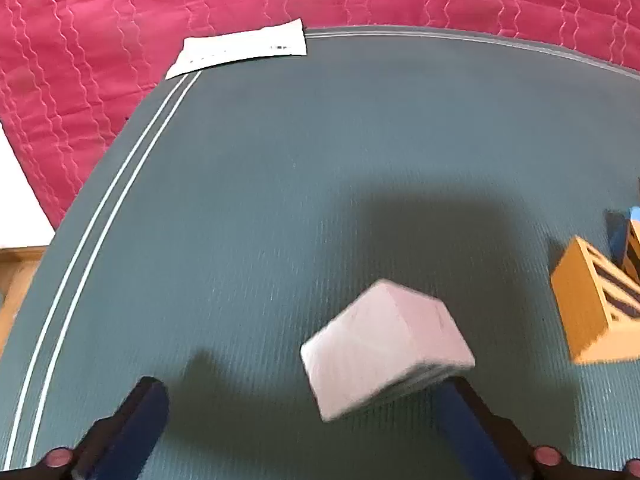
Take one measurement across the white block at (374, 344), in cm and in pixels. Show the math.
True span ≈ 5.2 cm
Opposite edges: (307, 373), (448, 313)
Apparent span = sqrt((448 - 307)^2 + (373 - 313)^2) = 153 px
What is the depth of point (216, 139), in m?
0.232
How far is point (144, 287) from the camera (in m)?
0.162
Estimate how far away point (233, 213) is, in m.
0.184
